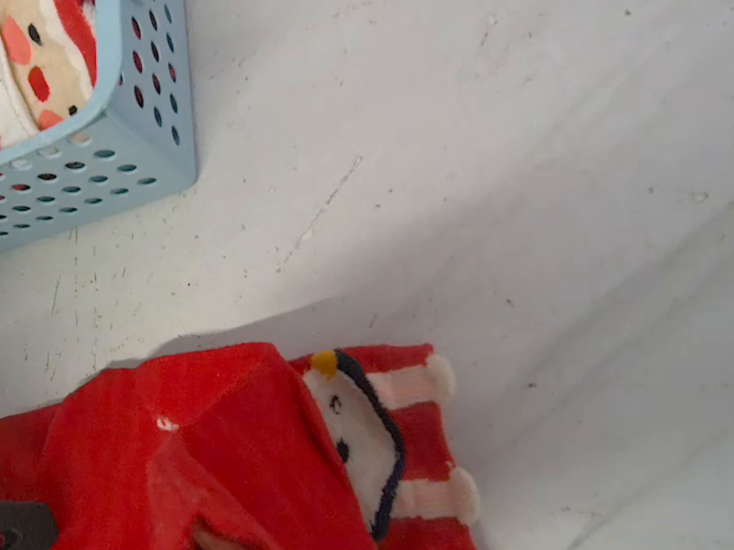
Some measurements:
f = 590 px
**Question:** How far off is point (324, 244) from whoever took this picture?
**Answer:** About 247 millimetres

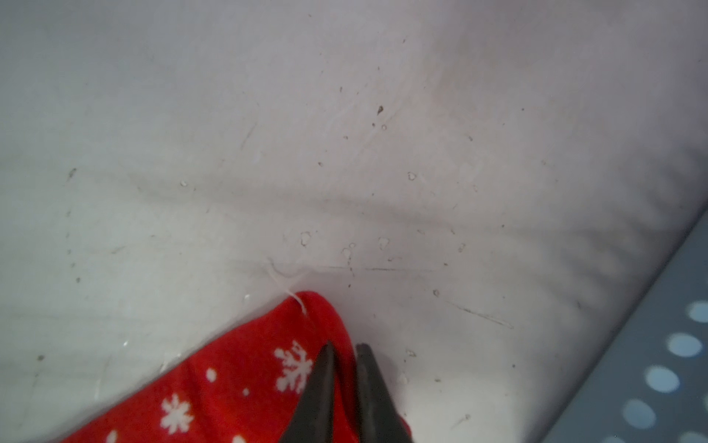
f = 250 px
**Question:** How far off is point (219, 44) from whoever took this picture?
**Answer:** About 104 millimetres

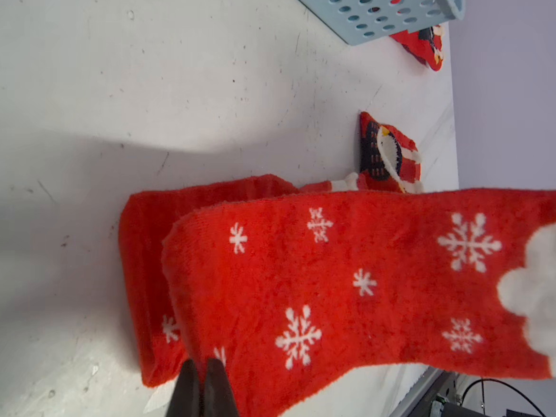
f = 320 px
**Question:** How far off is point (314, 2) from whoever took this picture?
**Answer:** About 251 millimetres

